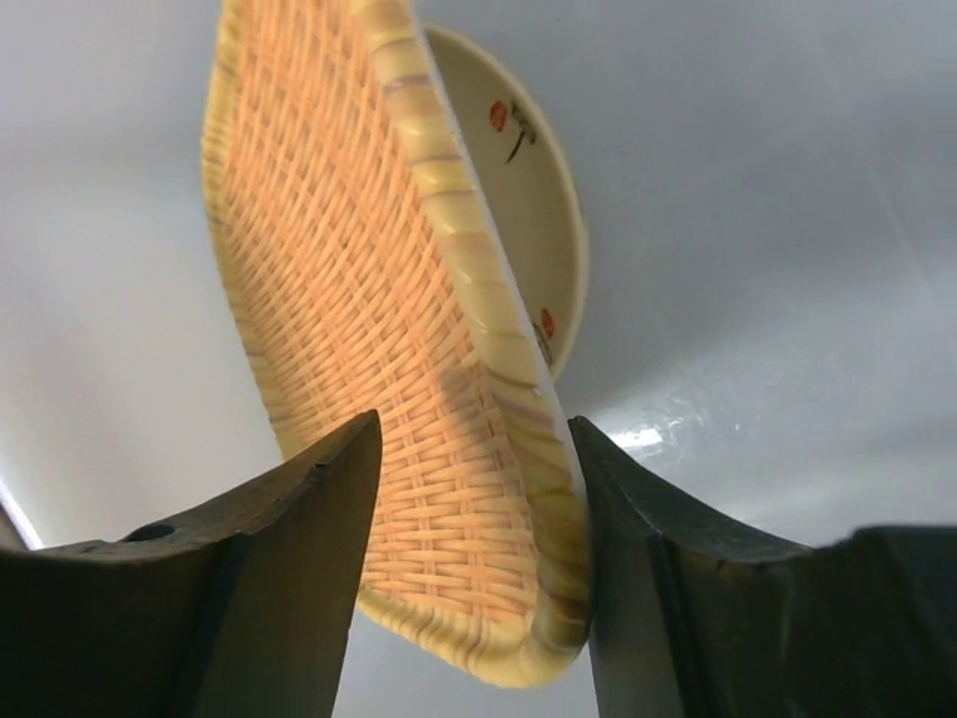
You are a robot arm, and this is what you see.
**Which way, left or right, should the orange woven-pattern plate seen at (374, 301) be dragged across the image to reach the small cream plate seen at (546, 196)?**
Right.

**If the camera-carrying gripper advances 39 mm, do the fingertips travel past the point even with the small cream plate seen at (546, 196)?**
No.

